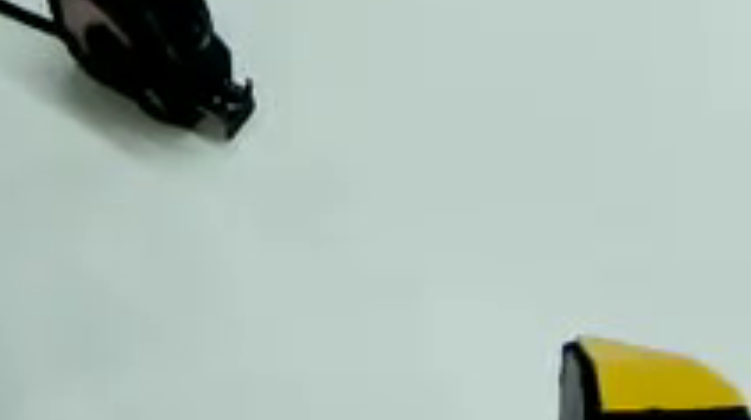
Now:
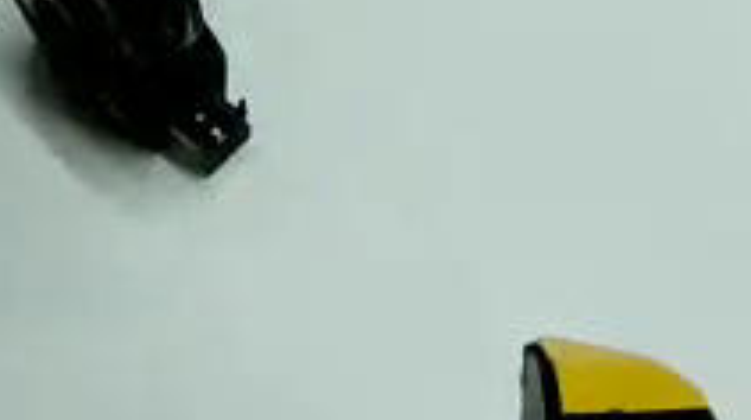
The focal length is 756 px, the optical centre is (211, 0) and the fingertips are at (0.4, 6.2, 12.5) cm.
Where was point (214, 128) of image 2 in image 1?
[229, 104]
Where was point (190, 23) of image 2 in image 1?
[205, 29]
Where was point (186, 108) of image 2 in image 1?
[208, 93]
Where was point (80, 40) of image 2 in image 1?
[133, 51]
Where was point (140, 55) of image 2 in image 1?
[177, 54]
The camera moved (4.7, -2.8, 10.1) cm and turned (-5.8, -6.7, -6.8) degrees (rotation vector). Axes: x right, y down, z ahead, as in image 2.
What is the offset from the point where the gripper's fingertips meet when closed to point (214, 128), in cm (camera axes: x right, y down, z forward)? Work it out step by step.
In image 1: (229, 104)
Lens distortion: small
Corrected for the turn = (229, 104) rotated by (5.8, 6.7, 6.8) degrees = (309, 34)
Parallax in x = 309 - 214 = 95 px
Pixels from centre = 309 - 211 = 98 px
Depth = (focal length * move right - pixels from centre * move ahead) / parallax = (756 * 4.7 - 98 * 10.1) / 95 = (3553.2 - 989.8) / 95 = 2563.4 / 95 = 27.0 cm
Right of the camera = (x - centre x) * depth / focal length = (214 - 211) * 27.0 / 756 = 0.1 cm
Down from the camera = (y - centre y) * depth / focal length = (128 - 0) * 27.0 / 756 = 4.6 cm
Offset = (right, down, depth) - fingertips = (0.1, 4.6, 27.0) - (0.4, 6.2, 12.5) = (-0.3, -1.6, 14.5) cm
Would the fingertips close on that exact spot? no
